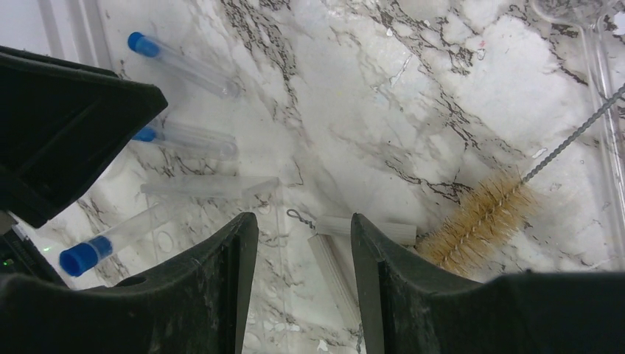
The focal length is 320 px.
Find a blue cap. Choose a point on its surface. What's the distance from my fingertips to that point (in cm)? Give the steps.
Where the fingertips would meet: pixel (302, 219), depth: about 14.9 cm
Blue cap: pixel (141, 46), depth: about 20.6 cm
Ahead = object depth - fingertip depth = 20.6 - 14.9 = 5.7 cm
Right of the fingertips: about -10.7 cm
Down from the fingertips: about -10.5 cm
Straight-line distance = sqrt(ahead^2 + right^2 + down^2) = sqrt(5.7^2 + (-10.7)^2 + (-10.5)^2) = 16.0 cm
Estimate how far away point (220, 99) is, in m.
0.201
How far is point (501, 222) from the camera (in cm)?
15.2
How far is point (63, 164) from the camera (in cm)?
13.9
